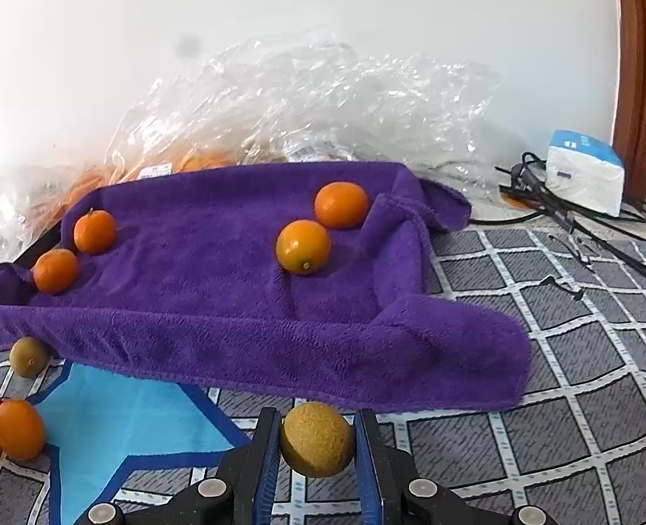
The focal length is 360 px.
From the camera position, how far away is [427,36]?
1.236 ft

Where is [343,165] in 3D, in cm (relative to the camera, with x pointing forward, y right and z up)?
(30.3, 1.7, 8.3)

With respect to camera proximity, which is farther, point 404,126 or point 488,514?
point 404,126

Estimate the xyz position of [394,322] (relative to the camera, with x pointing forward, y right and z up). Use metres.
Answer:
(0.137, 0.028, -0.023)

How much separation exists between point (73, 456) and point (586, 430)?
0.243 meters

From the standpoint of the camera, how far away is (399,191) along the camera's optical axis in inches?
10.14

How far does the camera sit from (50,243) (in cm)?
28.2

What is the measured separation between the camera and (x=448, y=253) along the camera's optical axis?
0.241 meters

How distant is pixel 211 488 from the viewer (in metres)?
0.066

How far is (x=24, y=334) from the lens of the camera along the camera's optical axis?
0.177m

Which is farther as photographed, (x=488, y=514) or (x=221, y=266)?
(x=221, y=266)

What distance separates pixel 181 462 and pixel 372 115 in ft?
1.169

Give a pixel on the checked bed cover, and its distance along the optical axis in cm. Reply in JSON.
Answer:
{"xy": [605, 456], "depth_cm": 10.3}

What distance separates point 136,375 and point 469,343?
16.3 centimetres

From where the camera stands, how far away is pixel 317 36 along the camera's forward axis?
1.268 ft

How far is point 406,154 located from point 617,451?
0.333 m

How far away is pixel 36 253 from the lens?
0.871ft

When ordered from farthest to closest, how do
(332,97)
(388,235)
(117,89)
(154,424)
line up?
(117,89) > (332,97) > (388,235) > (154,424)

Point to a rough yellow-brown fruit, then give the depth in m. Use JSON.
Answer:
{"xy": [316, 440], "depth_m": 0.095}

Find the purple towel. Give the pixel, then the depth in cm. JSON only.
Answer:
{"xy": [216, 291], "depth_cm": 21.7}
